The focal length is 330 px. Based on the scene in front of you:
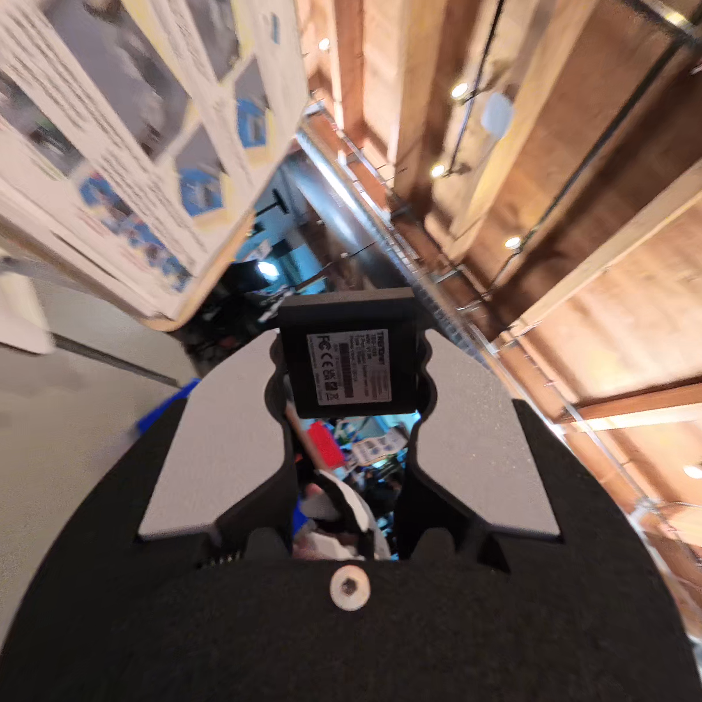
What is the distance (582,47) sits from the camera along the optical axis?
6.998 feet

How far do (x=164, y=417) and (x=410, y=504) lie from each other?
0.213 feet

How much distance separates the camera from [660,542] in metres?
3.523

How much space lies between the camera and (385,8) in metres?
3.410

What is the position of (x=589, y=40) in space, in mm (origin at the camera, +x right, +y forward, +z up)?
(1493, 2083, 1937)

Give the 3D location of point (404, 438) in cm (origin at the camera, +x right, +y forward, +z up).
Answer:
(46.6, 281.7, -74.7)

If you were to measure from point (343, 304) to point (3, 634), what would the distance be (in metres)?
0.306

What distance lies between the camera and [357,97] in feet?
14.738

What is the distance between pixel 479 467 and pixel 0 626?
12.74 inches

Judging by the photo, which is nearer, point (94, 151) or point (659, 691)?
point (659, 691)

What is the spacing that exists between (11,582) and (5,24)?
0.364 metres

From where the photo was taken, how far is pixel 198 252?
0.440 m

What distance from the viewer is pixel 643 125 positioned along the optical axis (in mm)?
2061

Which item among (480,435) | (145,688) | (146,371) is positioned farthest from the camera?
(146,371)

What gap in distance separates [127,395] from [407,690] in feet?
1.891

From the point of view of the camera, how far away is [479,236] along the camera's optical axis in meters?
3.949

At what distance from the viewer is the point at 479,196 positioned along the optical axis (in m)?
3.182

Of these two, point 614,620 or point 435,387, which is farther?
point 435,387

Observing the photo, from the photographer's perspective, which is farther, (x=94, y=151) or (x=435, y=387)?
(x=94, y=151)

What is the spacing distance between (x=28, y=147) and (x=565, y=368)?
4504 mm

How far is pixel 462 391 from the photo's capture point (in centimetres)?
9.3

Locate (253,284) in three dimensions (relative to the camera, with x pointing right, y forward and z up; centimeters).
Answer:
(-86.3, 297.6, 59.3)

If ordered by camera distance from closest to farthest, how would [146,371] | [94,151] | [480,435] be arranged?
[480,435], [94,151], [146,371]
